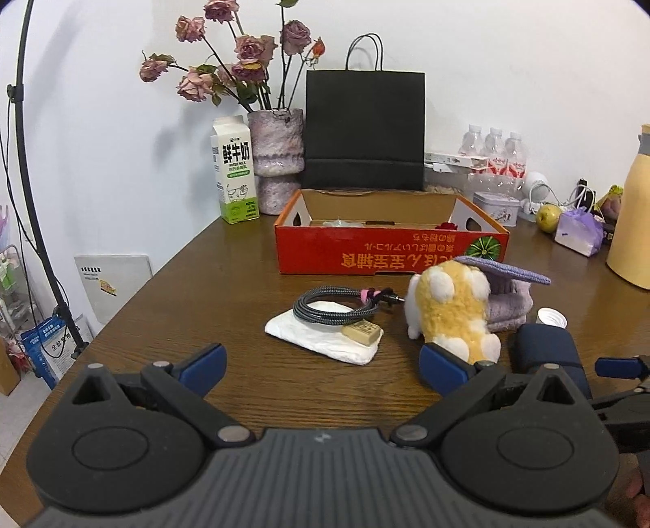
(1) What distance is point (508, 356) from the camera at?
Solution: The depth is 25.9 centimetres.
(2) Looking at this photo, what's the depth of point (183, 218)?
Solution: That's 84.1 centimetres.
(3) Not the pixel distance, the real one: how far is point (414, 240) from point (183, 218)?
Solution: roughly 71.9 centimetres
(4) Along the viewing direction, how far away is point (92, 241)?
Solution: Approximately 90.4 centimetres.
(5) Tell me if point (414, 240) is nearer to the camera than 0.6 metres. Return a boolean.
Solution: true
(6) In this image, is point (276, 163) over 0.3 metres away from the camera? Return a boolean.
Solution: true
